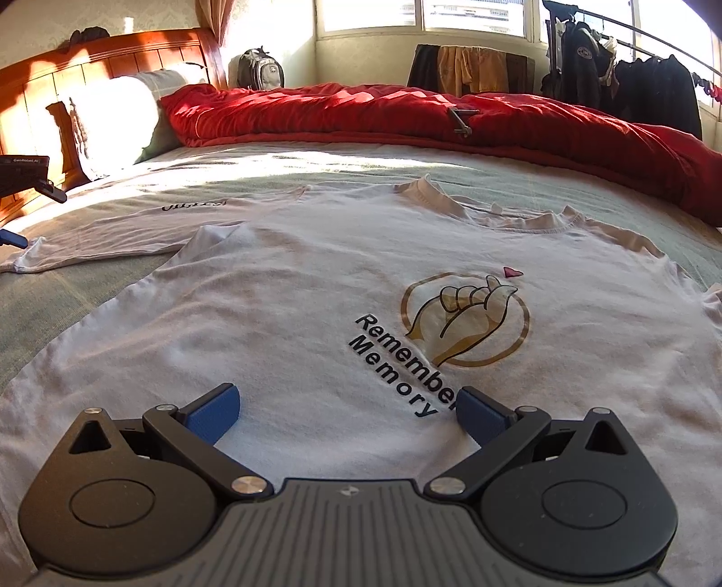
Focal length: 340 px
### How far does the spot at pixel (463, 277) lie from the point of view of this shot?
21.7 cm from the camera.

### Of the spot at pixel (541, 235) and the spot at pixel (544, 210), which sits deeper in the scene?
My answer is the spot at pixel (544, 210).

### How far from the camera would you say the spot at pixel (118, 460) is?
About 5.3 cm.

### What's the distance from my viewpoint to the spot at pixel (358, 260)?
Its depth is about 23.8 cm.

